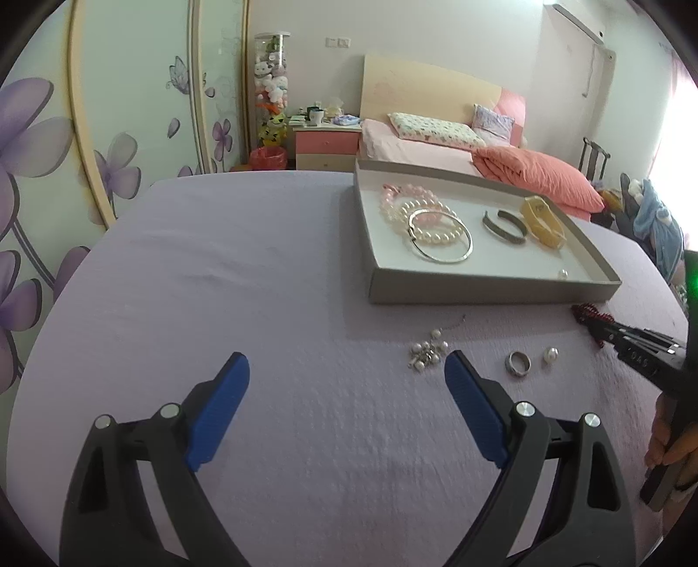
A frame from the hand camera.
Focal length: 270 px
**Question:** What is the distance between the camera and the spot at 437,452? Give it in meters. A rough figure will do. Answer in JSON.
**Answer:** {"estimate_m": 0.12}

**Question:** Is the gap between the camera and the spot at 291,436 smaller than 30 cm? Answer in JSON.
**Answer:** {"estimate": true}

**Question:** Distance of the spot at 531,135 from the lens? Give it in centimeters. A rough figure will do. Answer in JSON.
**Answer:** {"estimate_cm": 188}

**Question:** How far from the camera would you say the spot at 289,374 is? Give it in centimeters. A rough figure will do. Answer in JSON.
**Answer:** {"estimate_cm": 15}

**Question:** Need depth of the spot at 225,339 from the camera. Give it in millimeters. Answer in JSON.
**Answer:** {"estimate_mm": 165}

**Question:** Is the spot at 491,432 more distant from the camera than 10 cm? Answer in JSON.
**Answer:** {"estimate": false}

